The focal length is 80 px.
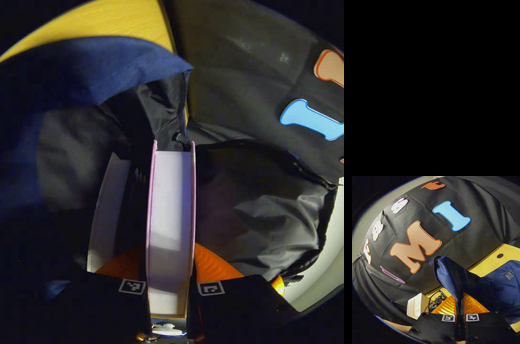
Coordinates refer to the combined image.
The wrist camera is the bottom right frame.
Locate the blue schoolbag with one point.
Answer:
(516, 288)

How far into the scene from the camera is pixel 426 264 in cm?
41.8

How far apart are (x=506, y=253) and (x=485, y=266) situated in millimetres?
144

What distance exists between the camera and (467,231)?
0.30m

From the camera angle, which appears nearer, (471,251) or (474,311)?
(474,311)

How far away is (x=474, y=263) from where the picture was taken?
0.37 metres

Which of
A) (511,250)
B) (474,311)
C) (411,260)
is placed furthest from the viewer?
(411,260)

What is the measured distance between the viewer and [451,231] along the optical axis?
314 millimetres

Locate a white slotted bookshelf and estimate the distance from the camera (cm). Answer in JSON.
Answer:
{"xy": [417, 307], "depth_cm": 35.0}

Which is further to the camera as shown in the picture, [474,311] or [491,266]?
[491,266]

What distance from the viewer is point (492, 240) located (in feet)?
0.99

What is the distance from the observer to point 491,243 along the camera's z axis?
0.31 meters

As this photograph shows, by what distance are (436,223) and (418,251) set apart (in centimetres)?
18.4

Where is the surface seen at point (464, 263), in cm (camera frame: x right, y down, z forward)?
(15.0, 2.1, 37.7)

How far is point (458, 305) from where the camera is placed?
0.277 feet

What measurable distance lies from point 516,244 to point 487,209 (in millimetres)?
267

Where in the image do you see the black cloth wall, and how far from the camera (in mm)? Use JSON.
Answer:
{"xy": [474, 241], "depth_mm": 319}

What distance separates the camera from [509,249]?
0.24 metres

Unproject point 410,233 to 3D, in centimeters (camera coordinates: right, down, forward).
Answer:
(-14.0, -15.0, 35.0)

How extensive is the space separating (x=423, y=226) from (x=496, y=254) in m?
0.41
